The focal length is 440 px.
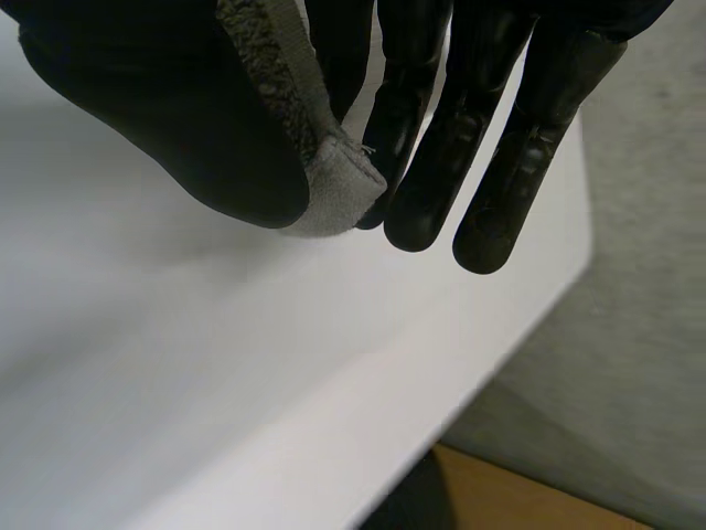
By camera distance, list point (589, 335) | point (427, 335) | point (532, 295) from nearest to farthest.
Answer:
point (427, 335) < point (532, 295) < point (589, 335)

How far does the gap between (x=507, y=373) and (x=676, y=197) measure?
49.8 cm

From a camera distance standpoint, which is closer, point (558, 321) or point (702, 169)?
point (702, 169)

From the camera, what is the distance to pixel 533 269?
56.3 centimetres

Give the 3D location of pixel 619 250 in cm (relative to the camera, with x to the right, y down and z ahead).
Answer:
(43.7, -1.8, 69.7)

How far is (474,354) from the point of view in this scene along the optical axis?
1.558ft

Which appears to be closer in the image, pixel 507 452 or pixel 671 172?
pixel 671 172

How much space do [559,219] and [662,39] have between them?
0.26m

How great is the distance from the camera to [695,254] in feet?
2.05

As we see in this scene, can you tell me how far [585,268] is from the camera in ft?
2.33

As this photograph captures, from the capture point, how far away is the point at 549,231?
1.971ft

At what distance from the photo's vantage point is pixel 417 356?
1.333 ft

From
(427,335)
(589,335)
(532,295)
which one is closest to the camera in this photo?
(427,335)

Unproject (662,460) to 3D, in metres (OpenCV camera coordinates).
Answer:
(0.564, 0.359, 0.774)

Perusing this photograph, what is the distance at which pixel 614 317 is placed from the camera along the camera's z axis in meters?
0.74

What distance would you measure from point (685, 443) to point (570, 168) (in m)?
0.52

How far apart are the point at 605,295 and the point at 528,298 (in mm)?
273

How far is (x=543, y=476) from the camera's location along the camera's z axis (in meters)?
0.99

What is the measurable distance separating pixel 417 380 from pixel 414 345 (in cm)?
3.8

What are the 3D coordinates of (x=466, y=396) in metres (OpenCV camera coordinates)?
(0.129, 0.149, 0.477)

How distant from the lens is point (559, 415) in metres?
0.90

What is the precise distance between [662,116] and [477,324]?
41.6cm
